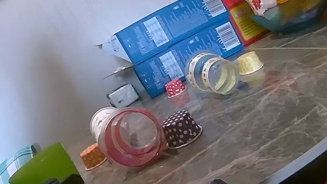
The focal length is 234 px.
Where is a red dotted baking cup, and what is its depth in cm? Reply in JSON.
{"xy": [175, 88], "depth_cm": 51.7}
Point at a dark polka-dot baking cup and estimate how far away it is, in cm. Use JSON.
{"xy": [182, 129], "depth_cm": 26.7}
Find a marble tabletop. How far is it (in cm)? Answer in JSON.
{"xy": [279, 117], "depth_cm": 19.9}
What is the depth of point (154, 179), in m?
0.239
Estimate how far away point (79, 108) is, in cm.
92.3
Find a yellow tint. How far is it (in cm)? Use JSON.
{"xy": [213, 71], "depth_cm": 32.9}
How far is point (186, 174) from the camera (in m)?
0.214
